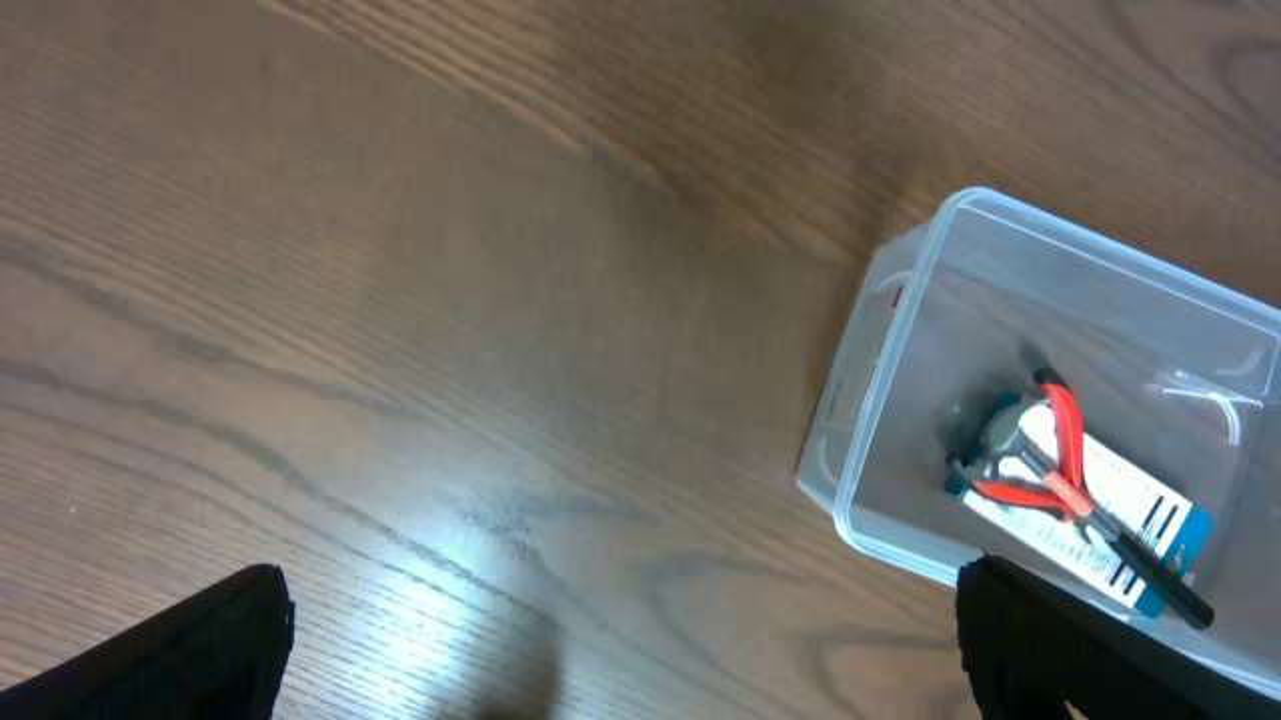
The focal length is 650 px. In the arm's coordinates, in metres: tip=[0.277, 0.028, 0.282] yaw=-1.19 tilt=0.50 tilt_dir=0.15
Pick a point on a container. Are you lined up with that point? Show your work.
Container: pixel (1003, 293)
Spot straight below the gripper: (582, 433)
Error right in the image ≈ 0.267 m
Error up in the image ≈ 0.090 m
Image right, in the arm's axes = (cos(yaw), sin(yaw)) = (cos(-1.19), sin(-1.19)) = (0.372, -0.928)
Image up, in the arm's axes = (-sin(yaw), cos(yaw)) = (0.928, 0.372)
Move = error right × image right + error up × image up = 0.267 × (0.372, -0.928) + 0.090 × (0.928, 0.372) = (0.183, -0.214) m
Target = tip + move = (0.277, 0.028) + (0.183, -0.214) = (0.460, -0.186) m
Distance to move = √(0.183² + (-0.214)²) = 0.282 m
Lined up (within 0.02 m)? 0.282 ≥ 0.02, so no
